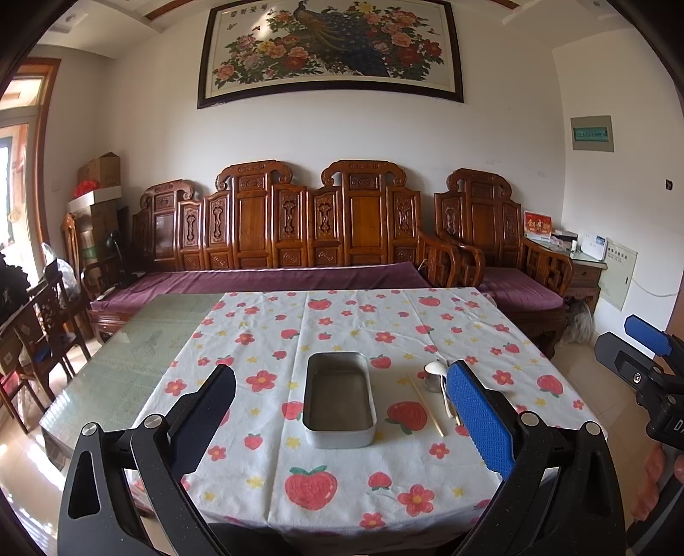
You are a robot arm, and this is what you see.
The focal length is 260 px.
Of the two, the spot at x=487, y=372 and the spot at x=540, y=408, which is closest to the camera?
=> the spot at x=540, y=408
distance the spot at x=487, y=372 and the spot at x=540, y=408
Answer in millimetres.
=> 167 millimetres
Tell me how far it is between the spot at x=445, y=110 and the spot at x=201, y=168. Answer in millimetres.
=> 1690 millimetres
how far is it the spot at x=152, y=378 to the spot at x=388, y=230
Answer in millimetres.
=> 1425 millimetres
Check: the spot at x=152, y=378 nearer than 300 millimetres to camera?
=> no
closer to camera: the spot at x=545, y=389 or the spot at x=388, y=230?
=> the spot at x=545, y=389
